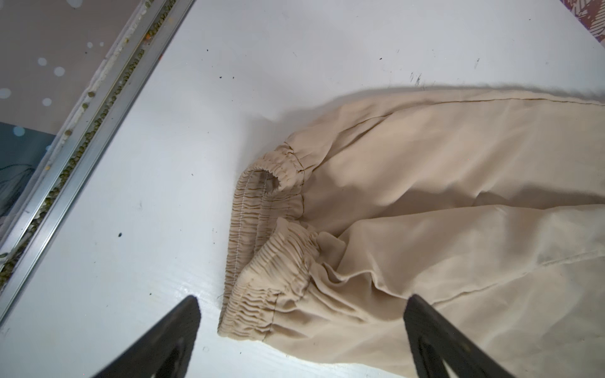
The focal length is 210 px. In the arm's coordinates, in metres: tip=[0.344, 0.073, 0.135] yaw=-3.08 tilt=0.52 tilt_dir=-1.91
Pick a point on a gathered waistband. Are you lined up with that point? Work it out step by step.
Gathered waistband: pixel (272, 278)
Spot straight below the gripper: (282, 264)
Offset right in the image ≈ -0.007 m
Offset up in the image ≈ -0.011 m
Image right, in the arm's axes = (cos(yaw), sin(yaw)) = (cos(-3.08), sin(-3.08)) = (-0.998, -0.062)
Image up, in the arm's axes = (-sin(yaw), cos(yaw)) = (0.062, -0.998)
Move = offset right × image right + offset up × image up = -0.007 × (-0.998, -0.062) + (-0.011) × (0.062, -0.998) = (0.006, 0.011) m
New position = tip + move = (0.344, 0.073) + (0.006, 0.011) = (0.350, 0.084) m
Length of the move = √(0.006² + 0.011²) = 0.013 m
Lined up (within 0.02 m)? 0.013 < 0.02, so yes
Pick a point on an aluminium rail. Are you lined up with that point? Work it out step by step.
Aluminium rail: pixel (81, 137)
Spot straight below the gripper: (282, 264)
Offset right in the image ≈ -0.192 m
Offset up in the image ≈ 0.097 m
Image right, in the arm's axes = (cos(yaw), sin(yaw)) = (cos(-3.08), sin(-3.08)) = (-0.998, -0.062)
Image up, in the arm's axes = (-sin(yaw), cos(yaw)) = (0.062, -0.998)
Move = offset right × image right + offset up × image up = -0.192 × (-0.998, -0.062) + 0.097 × (0.062, -0.998) = (0.198, -0.085) m
New position = tip + move = (0.344, 0.073) + (0.198, -0.085) = (0.542, -0.012) m
Length of the move = √(0.198² + (-0.085)²) = 0.215 m
Lined up (within 0.02 m)? 0.215 ≥ 0.02, so no
